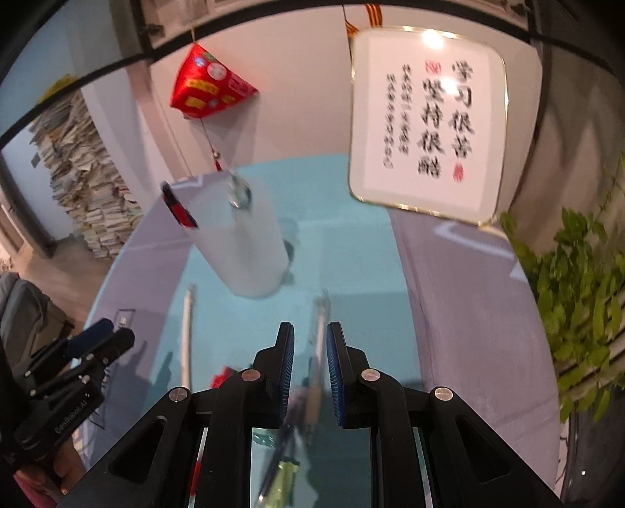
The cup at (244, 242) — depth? It's 17.2 cm away.
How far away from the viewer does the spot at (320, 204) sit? I'd estimate 30.2 cm.
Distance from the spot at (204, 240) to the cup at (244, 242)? The distance is about 3.1 cm.
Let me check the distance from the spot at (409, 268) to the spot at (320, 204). Roughly 14.1 cm in a straight line.
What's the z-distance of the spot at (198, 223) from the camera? About 17.6 cm.
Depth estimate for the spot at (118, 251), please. Depth: 109.7 cm.
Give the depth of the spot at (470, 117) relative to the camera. 18.7 cm, roughly.
